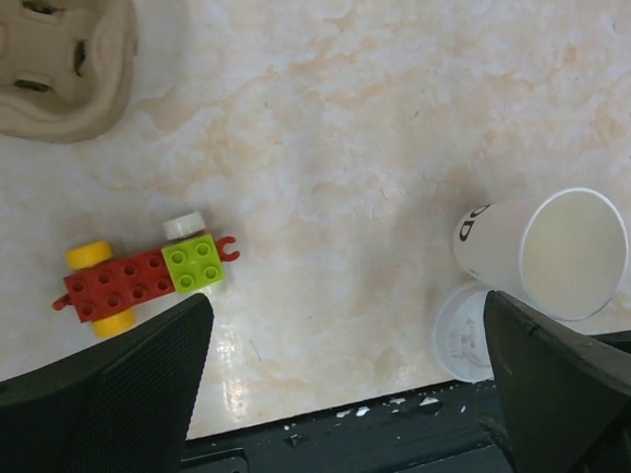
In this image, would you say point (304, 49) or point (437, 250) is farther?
point (437, 250)

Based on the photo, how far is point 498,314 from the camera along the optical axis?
0.130 m

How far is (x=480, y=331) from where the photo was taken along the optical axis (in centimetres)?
40.5

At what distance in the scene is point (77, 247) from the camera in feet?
1.092

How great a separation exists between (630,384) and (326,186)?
30.6 centimetres

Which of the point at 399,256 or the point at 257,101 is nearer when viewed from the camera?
the point at 257,101

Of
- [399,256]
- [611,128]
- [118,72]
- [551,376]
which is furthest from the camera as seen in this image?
[611,128]

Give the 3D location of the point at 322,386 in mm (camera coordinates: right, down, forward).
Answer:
(6, 121, 380)

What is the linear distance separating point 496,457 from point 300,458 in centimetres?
18.4

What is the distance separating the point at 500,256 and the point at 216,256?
191 millimetres

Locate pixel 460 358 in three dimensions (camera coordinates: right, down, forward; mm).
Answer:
(127, 106, 401)

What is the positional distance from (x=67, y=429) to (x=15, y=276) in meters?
0.299

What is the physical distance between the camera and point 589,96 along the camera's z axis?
1.375 ft

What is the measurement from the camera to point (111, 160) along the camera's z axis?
33.4 centimetres

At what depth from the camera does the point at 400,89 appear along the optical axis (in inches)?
14.87

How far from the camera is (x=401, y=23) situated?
374 mm

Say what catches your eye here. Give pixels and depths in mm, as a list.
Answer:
- white paper cup (554, 254): 352 mm

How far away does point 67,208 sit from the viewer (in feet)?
1.084
